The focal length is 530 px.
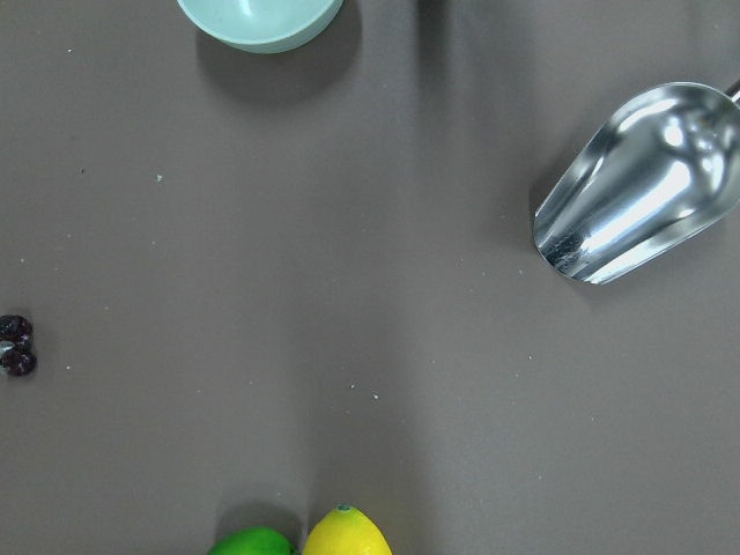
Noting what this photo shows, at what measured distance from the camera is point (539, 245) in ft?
1.27

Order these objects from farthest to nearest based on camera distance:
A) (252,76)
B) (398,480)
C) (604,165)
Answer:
(252,76) > (398,480) > (604,165)

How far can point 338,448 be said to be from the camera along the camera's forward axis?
41.0 centimetres

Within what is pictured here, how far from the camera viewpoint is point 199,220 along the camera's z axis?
0.43 m

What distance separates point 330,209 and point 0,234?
0.28 meters

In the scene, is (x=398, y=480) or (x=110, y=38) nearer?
(x=398, y=480)

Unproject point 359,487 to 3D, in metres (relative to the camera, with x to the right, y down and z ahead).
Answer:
(-0.009, 0.161, 0.407)

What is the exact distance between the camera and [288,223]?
422 mm

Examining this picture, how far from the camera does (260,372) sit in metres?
0.42

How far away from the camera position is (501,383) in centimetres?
39.7

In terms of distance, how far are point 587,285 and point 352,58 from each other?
250 millimetres

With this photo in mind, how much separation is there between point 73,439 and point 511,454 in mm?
350

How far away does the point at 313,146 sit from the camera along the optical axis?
42.2cm

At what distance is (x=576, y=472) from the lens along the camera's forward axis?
38.7 cm

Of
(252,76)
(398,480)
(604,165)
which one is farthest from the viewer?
(252,76)

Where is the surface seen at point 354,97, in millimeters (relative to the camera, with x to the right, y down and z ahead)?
(-13, -140, 419)

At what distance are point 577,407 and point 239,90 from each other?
357mm

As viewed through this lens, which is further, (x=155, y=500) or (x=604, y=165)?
(x=155, y=500)

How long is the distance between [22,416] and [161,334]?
140mm

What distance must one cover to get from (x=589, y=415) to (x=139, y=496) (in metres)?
0.35

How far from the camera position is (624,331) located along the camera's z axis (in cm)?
38.7

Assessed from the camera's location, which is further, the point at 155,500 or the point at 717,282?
the point at 155,500

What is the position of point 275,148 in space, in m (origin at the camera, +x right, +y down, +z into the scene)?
(-0.076, -0.101, 0.425)
